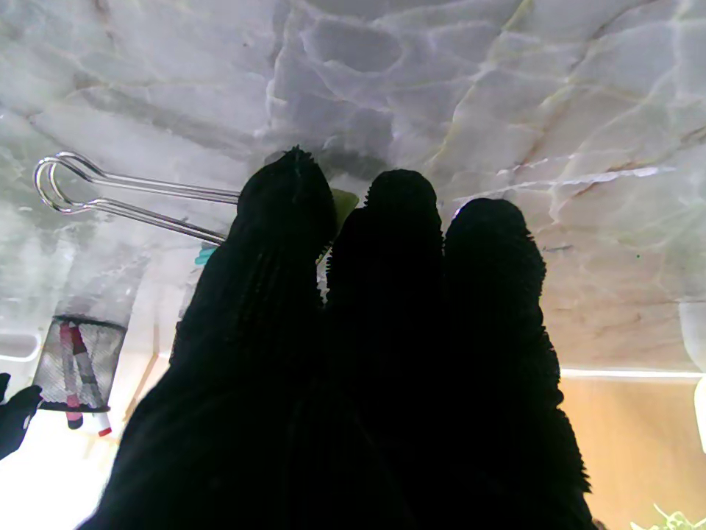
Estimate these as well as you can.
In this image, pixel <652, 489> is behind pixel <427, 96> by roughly 30.1 cm.
